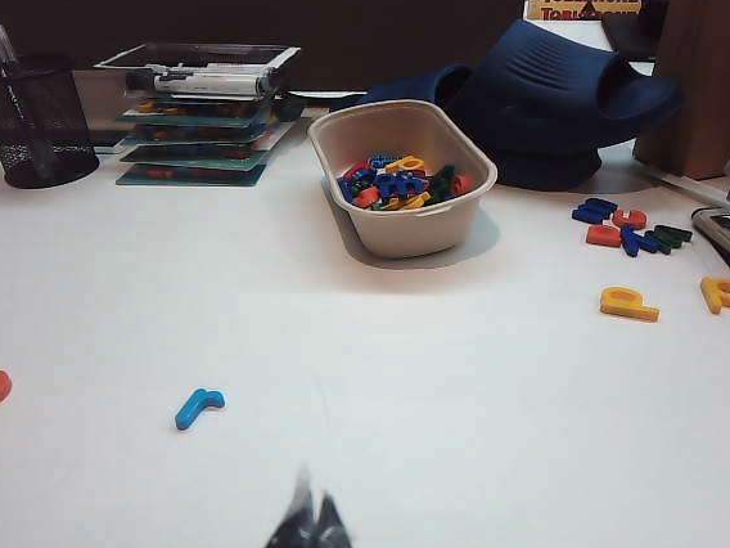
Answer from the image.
Which is closer: the point at (535,470), the point at (54,185)?
Answer:
The point at (535,470), it seems.
Depth-wise, which is further back, the point at (635,219) or the point at (459,452)?
Answer:
That's the point at (635,219).
Camera distance of the point at (638,89) in centimetres?
Answer:
Approximately 48 centimetres.
How far does the point at (436,179) lie from the point of view of this shot in centimetres?
Answer:
Somewhere near 46 centimetres.
Guess how far the point at (690,86) is from the lens. In centimetres, please.
Answer:
The point at (690,86) sits about 47 centimetres away.
how far away is the point at (635,219) from the point at (54,185)
In centimetres, please.
Answer:
Somewhere around 50 centimetres.
